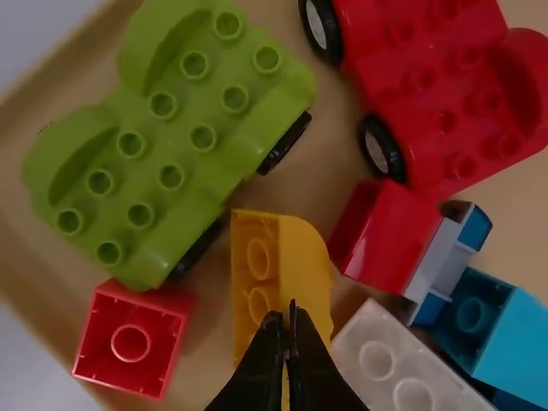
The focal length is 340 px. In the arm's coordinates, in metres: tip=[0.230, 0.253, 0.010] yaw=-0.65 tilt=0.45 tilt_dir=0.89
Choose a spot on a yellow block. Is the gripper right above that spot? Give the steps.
Yellow block: pixel (301, 261)
Spot straight below the gripper: (281, 310)
Gap right in the picture ≈ 0.005 m
Gap up in the picture ≈ 0.019 m
Picture right, in the arm's axes = (cos(yaw), sin(yaw)) = (cos(-0.65), sin(-0.65)) = (0.796, -0.605)
Picture up, in the arm's axes = (-sin(yaw), cos(yaw)) = (0.605, 0.796)
Move = gap right * picture right + gap up * picture up = 0.005 * (0.796, -0.605) + 0.019 * (0.605, 0.796) = (0.015, 0.012) m
Goal = tip + move = (0.230, 0.253) + (0.015, 0.012) = (0.245, 0.265) m
Length of the move = sqrt(0.015^2 + 0.012^2) = 0.019 m
Lined up (within 0.02 m)? 0.019 < 0.02, so yes
